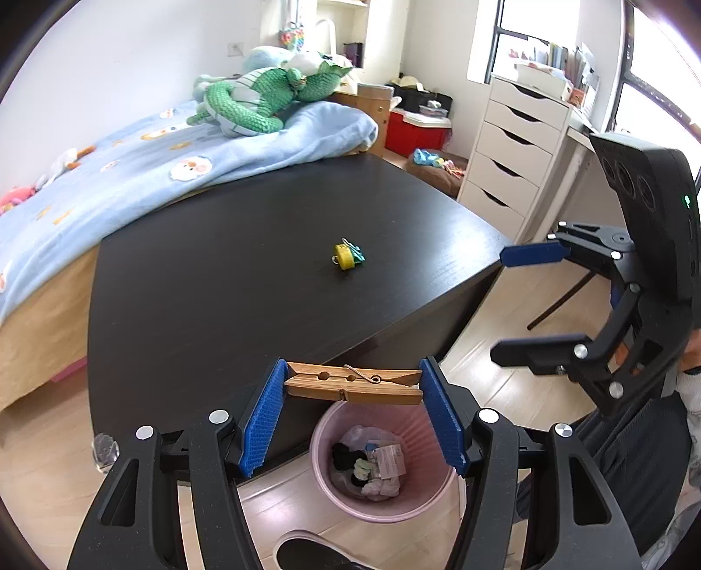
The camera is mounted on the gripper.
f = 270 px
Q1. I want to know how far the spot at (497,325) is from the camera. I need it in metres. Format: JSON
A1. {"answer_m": 0.748}

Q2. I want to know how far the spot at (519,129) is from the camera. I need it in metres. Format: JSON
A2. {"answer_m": 0.724}

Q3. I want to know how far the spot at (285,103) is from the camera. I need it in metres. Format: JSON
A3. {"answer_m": 0.510}

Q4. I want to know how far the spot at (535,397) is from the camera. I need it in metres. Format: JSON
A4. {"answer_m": 0.589}

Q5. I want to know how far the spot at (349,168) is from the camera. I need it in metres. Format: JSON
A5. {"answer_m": 0.484}

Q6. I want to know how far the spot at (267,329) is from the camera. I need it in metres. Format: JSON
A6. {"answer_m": 0.236}

